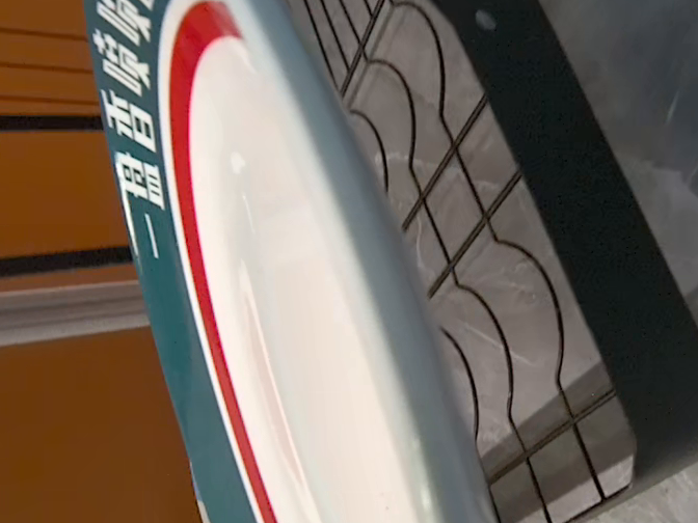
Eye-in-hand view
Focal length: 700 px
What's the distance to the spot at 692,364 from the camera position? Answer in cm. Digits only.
19.7

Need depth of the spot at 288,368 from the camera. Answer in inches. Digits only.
7.5

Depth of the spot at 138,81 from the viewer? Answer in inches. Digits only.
7.9

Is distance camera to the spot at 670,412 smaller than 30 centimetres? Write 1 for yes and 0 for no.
1

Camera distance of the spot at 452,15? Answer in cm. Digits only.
24.0

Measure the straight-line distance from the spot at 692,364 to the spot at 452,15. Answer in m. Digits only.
0.133

